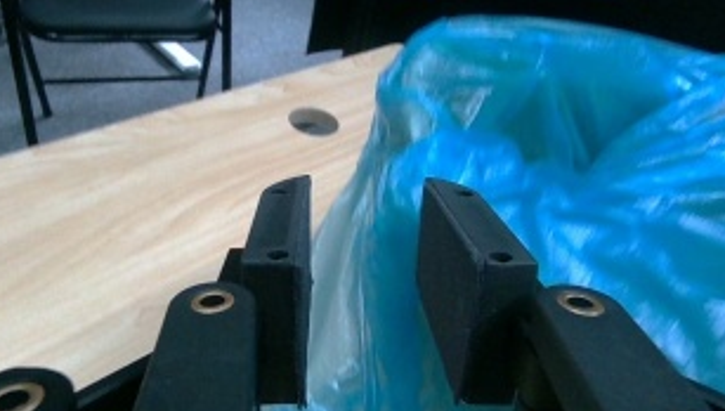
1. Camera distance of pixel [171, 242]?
1.1 feet.
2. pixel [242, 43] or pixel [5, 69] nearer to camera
Pixel [5, 69] is the nearer one.
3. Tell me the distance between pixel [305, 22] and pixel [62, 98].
They're about 3.6 feet apart.
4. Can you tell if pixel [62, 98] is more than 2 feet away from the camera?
Yes.
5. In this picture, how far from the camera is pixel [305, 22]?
Maybe 7.2 feet.
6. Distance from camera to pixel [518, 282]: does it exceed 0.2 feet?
Yes.
